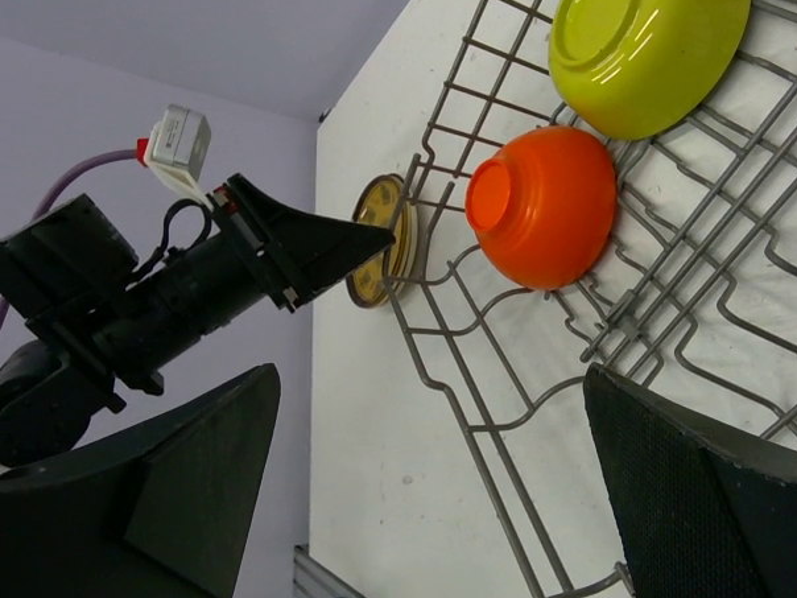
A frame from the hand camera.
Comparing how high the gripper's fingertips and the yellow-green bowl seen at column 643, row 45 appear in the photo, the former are lower.
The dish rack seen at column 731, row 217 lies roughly 19.5 cm from the fingertips.
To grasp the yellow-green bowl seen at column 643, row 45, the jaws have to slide right.
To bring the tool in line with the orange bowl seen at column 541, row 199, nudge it right.
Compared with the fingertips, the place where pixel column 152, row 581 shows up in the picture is lower.
